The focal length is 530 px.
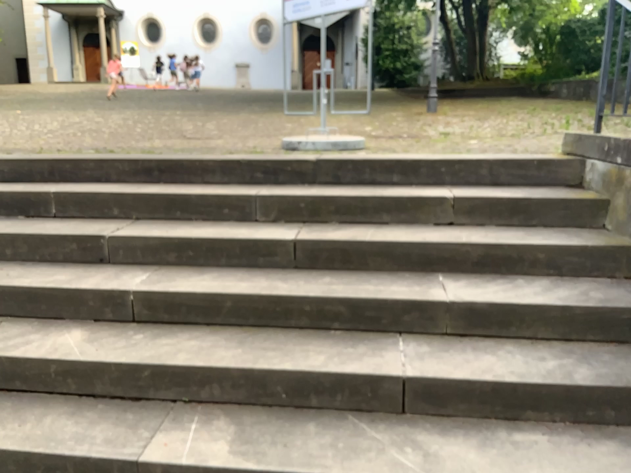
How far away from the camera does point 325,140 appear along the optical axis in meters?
3.32

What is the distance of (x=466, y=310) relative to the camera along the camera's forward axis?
205 cm

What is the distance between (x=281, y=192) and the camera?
2768 millimetres

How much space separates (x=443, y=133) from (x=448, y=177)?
1581mm

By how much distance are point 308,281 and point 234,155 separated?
109 cm

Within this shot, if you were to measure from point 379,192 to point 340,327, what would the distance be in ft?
2.88

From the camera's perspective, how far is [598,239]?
238 cm

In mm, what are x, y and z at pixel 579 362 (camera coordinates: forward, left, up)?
(1853, -944, -440)

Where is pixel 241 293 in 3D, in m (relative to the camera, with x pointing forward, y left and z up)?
(2.21, 0.29, -0.24)

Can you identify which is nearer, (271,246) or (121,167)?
(271,246)

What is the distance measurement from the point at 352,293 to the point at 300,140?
57.4 inches

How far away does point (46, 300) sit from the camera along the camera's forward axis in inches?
91.2

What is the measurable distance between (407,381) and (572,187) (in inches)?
58.3

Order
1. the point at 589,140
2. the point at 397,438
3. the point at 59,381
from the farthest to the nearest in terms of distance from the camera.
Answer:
the point at 589,140 → the point at 59,381 → the point at 397,438

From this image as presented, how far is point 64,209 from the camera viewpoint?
2.74 meters

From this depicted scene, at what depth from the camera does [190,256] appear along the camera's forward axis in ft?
8.29

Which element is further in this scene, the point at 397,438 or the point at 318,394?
the point at 318,394

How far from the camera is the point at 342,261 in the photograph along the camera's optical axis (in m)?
2.46

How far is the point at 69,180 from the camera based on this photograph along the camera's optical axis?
9.82ft

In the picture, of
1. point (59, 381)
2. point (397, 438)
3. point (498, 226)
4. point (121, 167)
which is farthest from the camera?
point (121, 167)

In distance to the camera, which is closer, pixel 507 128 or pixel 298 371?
pixel 298 371

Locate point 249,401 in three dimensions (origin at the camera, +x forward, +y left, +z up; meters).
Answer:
(1.89, 0.22, -0.59)

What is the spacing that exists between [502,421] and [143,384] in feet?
4.16
